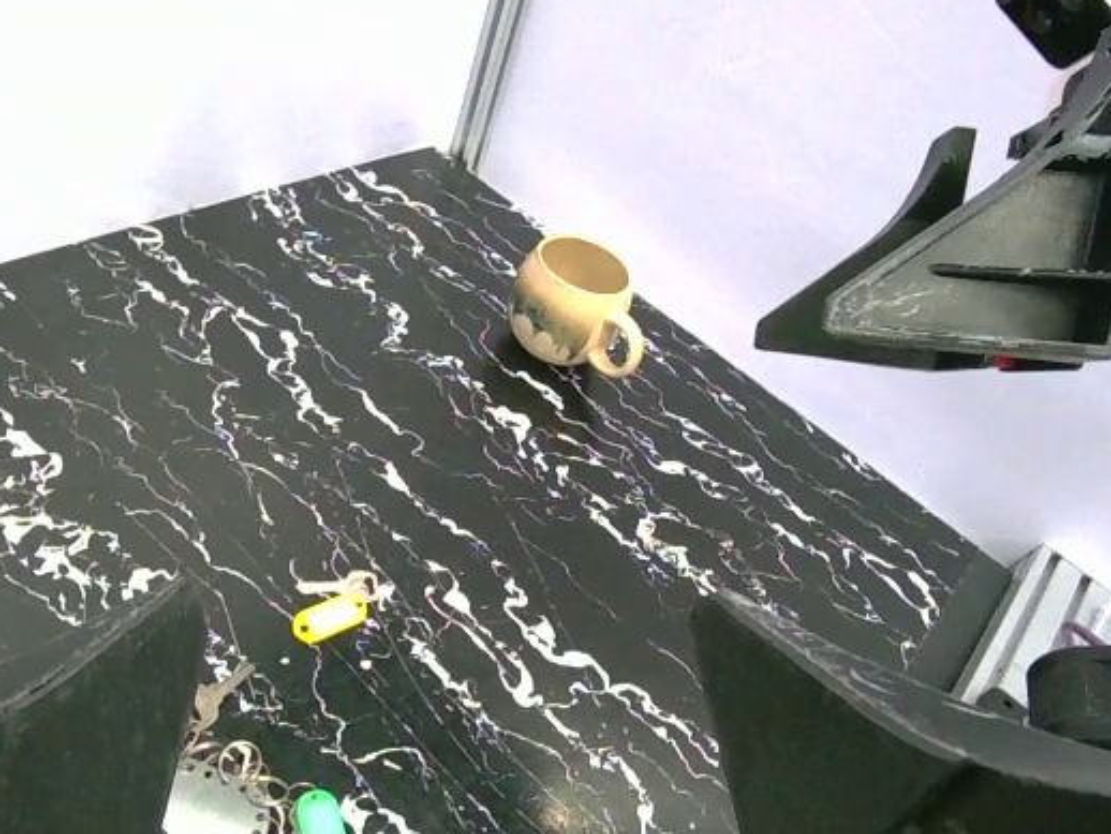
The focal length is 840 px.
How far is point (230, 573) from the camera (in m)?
0.530
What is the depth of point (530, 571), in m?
0.591
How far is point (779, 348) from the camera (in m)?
0.373
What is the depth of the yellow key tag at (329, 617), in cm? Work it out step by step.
Real span: about 4.8 cm
Edge pixels: (294, 633), (365, 602)
Apparent span = sqrt((365 - 294)^2 + (633 - 602)^2) = 77 px
Distance from the camera = focal length * real span / apparent span = 840 * 4.8 / 77 = 52.4 cm
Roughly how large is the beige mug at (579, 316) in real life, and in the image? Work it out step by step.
Real span: about 11.2 cm
Edge pixels: (569, 365), (596, 244)
Apparent span = sqrt((596 - 569)^2 + (365 - 244)^2) = 124 px
